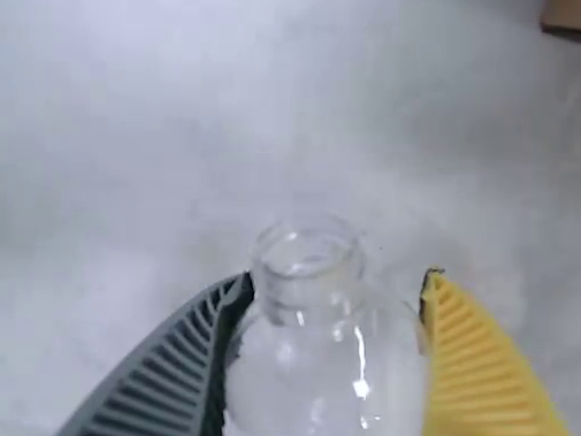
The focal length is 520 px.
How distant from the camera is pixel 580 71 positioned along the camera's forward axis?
118 millimetres

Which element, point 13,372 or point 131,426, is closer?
point 131,426

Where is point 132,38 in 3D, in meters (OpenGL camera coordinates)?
(-0.035, 0.040, -0.117)

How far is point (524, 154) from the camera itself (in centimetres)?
12.4

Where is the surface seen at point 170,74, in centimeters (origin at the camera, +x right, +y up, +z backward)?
(-2.7, 3.3, -12.0)

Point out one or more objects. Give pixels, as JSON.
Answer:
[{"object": "clear bottle", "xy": [316, 382]}]

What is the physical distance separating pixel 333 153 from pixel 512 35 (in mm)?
48

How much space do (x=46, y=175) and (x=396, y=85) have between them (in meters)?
0.087

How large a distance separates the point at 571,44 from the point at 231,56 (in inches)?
3.03

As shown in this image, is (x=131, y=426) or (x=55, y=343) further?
(x=55, y=343)

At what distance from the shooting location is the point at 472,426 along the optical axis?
0.100 m

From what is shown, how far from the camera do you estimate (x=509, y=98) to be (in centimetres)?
11.9

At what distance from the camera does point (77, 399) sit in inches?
6.21

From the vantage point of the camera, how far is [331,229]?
0.133 m

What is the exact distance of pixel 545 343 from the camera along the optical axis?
0.143 meters

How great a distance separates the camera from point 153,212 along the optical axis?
13.3 centimetres

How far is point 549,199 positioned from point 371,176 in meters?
0.045
